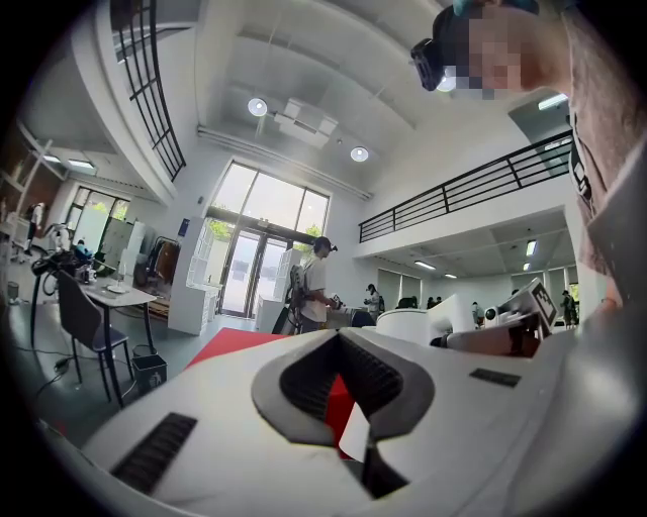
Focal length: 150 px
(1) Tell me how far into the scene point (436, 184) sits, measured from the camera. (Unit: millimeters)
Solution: 2785mm.
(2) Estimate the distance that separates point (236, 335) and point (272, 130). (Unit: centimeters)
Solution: 498.9cm.
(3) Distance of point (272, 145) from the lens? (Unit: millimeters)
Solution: 3547mm.
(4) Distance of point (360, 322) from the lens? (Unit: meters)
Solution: 2.256m.
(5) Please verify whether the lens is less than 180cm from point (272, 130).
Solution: No.
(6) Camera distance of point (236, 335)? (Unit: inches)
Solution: 26.3in.
